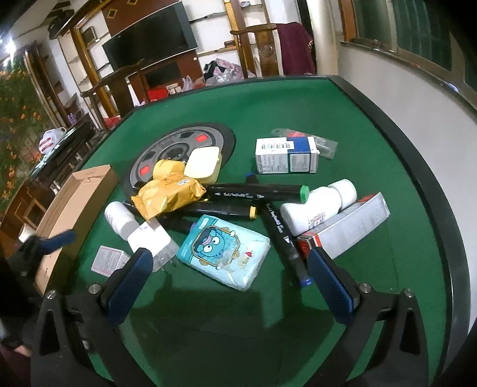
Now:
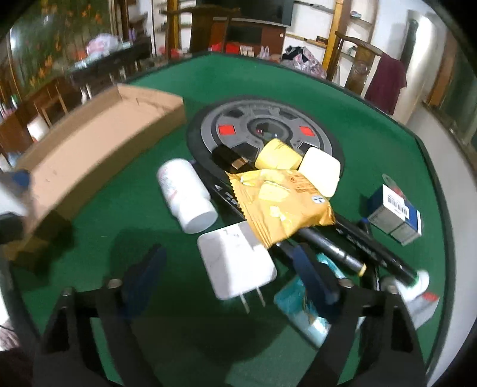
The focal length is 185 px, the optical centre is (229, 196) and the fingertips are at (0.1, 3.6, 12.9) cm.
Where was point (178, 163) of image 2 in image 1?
[111, 204]
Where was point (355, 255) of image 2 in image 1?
[242, 204]
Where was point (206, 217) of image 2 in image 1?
[131, 225]
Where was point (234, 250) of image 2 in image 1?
[144, 235]
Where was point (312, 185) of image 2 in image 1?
[182, 176]
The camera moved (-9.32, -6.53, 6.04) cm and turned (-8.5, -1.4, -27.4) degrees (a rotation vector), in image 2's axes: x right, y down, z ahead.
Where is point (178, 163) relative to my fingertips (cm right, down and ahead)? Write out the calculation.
In image 1: (111, 204)
Lens distortion: too large to triangulate
Depth ≈ 15.7 cm
Right of the camera ≈ -4.5 cm
Down from the camera ≈ -2.9 cm
Offset = (right, down, depth) − fingertips = (-4.5, -2.9, 15.7) − (0.1, 3.6, 12.9) = (-4.6, -6.5, 2.8) cm
Would closing now pinch that exact spot? no
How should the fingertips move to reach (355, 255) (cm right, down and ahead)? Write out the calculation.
In image 1: (242, 204)
Lens distortion: too large to triangulate
Depth ≈ 13.5 cm
Right of the camera ≈ 11.7 cm
Down from the camera ≈ 5.5 cm
Offset = (right, down, depth) − fingertips = (11.7, 5.5, 13.5) − (0.1, 3.6, 12.9) = (11.6, 1.9, 0.6) cm
Would closing now pinch that exact spot? no
